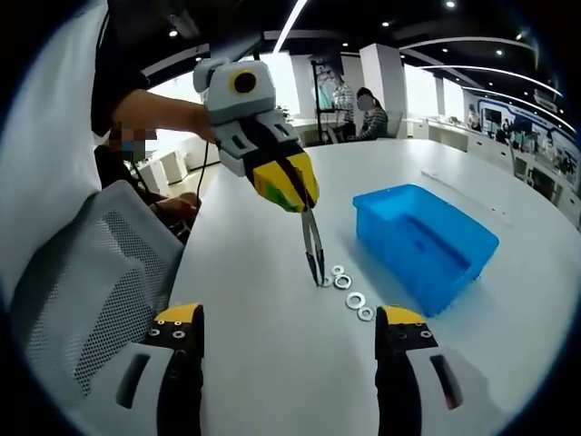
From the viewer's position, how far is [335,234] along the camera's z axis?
0.851 ft

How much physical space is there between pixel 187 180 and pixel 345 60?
4490 millimetres

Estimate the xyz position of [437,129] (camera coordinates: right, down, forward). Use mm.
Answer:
(2259, -1435, 2085)

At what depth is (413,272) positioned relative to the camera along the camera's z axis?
0.148 meters

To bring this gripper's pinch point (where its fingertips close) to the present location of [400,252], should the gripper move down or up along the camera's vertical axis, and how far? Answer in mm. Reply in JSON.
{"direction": "up", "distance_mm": 32}

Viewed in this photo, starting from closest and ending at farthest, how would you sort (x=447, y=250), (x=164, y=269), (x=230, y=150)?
1. (x=230, y=150)
2. (x=447, y=250)
3. (x=164, y=269)

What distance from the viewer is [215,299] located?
0.189m

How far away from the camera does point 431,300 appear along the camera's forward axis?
0.408 feet

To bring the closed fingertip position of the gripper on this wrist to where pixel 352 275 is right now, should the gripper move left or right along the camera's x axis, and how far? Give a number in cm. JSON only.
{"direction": "right", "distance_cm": 6.2}

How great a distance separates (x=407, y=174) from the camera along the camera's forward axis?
1.358ft

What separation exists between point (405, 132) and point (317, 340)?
446.5 cm

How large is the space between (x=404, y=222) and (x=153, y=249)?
0.378 m

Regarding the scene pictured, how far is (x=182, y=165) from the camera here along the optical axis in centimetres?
369.3

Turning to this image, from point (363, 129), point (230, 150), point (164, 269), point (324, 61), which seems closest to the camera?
point (230, 150)

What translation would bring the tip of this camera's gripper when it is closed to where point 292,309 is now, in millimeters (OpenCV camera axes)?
(-3, 22, 45)

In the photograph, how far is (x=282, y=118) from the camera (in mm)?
187

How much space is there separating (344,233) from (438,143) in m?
1.031

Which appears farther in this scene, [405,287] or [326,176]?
[326,176]

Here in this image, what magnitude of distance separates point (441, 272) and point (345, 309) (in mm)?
93

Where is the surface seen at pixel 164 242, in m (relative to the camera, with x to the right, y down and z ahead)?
(-0.199, 0.033, 0.253)

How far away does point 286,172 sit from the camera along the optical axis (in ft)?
0.515

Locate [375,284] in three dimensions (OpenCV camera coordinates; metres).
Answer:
(0.087, 0.065, 0.178)

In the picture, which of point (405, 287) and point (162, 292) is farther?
point (162, 292)

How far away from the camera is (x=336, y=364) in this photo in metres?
0.117

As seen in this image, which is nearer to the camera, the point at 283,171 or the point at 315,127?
the point at 283,171

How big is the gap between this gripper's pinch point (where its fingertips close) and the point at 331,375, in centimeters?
6.4

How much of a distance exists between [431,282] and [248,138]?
0.211 m
